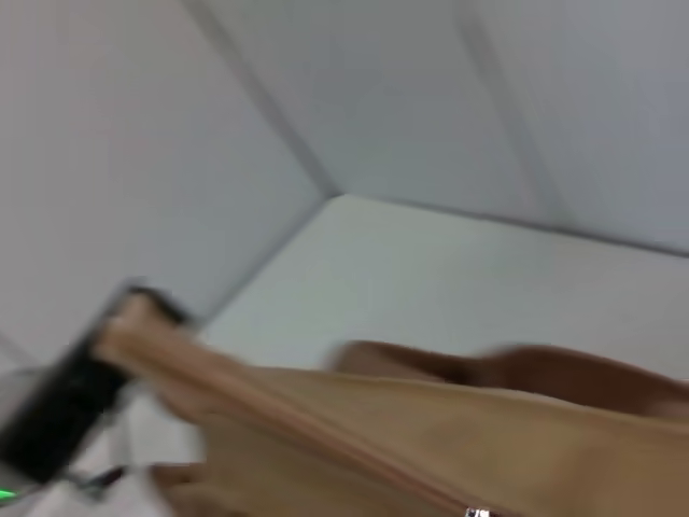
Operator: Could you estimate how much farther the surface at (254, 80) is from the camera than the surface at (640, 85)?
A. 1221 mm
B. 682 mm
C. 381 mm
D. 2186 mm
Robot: C.
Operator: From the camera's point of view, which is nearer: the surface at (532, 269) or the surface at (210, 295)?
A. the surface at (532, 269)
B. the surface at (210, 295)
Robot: A.
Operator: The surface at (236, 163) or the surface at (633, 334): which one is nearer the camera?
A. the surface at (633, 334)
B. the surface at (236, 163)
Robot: A.
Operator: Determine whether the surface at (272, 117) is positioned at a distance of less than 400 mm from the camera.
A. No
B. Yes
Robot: A.
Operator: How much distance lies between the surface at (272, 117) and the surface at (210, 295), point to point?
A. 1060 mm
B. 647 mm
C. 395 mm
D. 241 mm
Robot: D.
